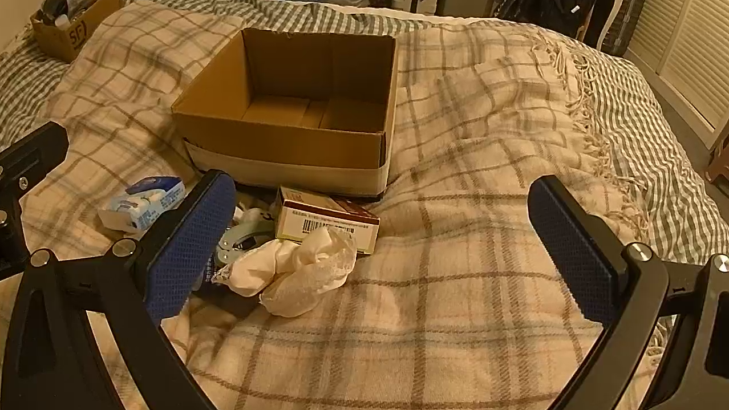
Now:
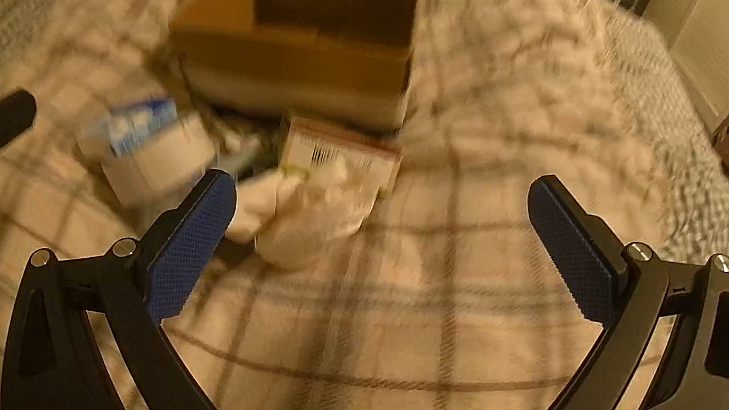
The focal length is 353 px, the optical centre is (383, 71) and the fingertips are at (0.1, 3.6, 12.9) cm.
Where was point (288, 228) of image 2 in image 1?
[286, 286]
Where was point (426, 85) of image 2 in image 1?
[407, 152]
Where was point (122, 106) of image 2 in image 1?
[136, 184]
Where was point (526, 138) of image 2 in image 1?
[494, 196]
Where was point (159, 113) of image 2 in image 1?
[170, 191]
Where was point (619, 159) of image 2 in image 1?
[588, 204]
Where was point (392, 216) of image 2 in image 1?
[373, 272]
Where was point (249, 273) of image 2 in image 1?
[256, 323]
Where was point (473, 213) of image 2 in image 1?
[441, 267]
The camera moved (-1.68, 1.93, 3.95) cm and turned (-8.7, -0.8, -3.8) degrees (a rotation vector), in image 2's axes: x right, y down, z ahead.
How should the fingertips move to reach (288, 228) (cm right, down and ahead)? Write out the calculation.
Match in image 1: (286, 286)
Lens distortion: too large to triangulate
Depth ≈ 16.4 cm
Right of the camera ≈ -4.9 cm
Down from the camera ≈ 8.1 cm
Offset = (right, down, depth) − fingertips = (-4.9, 8.1, 16.4) − (0.1, 3.6, 12.9) = (-5.0, 4.5, 3.5) cm
If I closed now, would that point be between the fingertips? no
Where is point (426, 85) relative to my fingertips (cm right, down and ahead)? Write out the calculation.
Match in image 1: (407, 152)
Lens distortion: small
With the camera's turn undone = (407, 152) rotated by (8.7, 0.8, 3.8) degrees = (408, 99)
Parallax in x = 408 − 426 = -18 px
Pixels from centre = 408 − 383 = 25 px
Depth = (focal length × move right − pixels from centre × move ahead) / parallax = (353 × (-1.68) − 25 × 3.95) / (-18) = (-593.04 − 98.75) / (-18) = -691.79 / (-18) = 38.4 cm
Right of the camera = (x − centre x) × depth / focal length = (426 − 383) × 38.4 / 353 = 4.7 cm
Down from the camera = (y − centre y) × depth / focal length = (85 − 71) × 38.4 / 353 = 1.5 cm
Offset = (right, down, depth) − fingertips = (4.7, 1.5, 38.4) − (0.1, 3.6, 12.9) = (4.6, -2.1, 25.5) cm
If I closed now, would that point be between the fingertips? no
